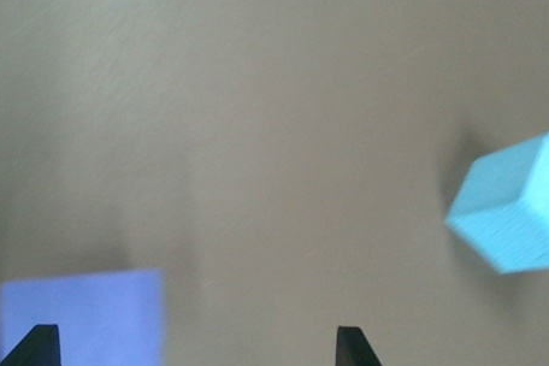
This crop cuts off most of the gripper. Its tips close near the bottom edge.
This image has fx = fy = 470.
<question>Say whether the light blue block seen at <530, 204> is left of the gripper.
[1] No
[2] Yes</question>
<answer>1</answer>
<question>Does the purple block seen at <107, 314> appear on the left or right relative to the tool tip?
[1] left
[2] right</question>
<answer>1</answer>
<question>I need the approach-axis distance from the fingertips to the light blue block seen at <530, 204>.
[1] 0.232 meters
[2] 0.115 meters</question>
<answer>2</answer>
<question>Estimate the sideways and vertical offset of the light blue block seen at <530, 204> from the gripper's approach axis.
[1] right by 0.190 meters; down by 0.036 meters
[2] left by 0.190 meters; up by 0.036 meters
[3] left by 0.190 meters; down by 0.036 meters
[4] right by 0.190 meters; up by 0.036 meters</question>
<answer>4</answer>
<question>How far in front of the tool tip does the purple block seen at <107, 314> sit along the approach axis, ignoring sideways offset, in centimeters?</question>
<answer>1.3 centimeters.</answer>
